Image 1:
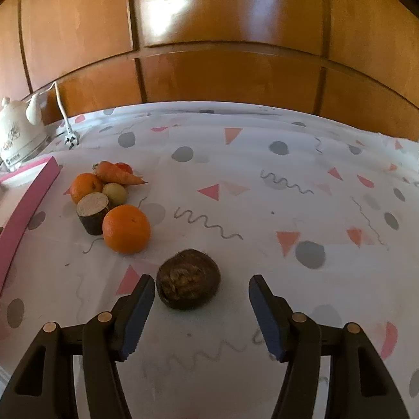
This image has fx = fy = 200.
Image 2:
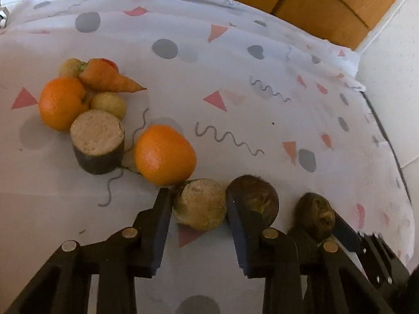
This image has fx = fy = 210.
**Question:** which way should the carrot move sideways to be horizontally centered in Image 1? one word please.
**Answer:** right

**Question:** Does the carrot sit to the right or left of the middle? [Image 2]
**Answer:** left

